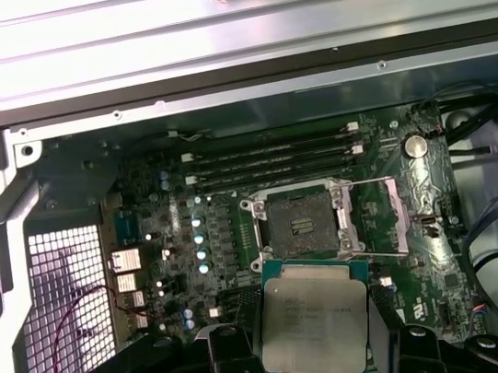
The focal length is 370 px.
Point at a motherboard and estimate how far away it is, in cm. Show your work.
Pixel: (351, 187)
Edges: (114, 255), (461, 221)
Span in pixels = √((461 - 114)² + (255 - 221)²) = 349 px
Actual span ≈ 30.0 cm
Distance = focal length · actual span / span in pixels = 370 · 30.0 / 349 = 31.8 cm
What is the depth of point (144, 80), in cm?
36.1
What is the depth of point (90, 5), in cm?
36.8
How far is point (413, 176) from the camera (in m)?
0.33
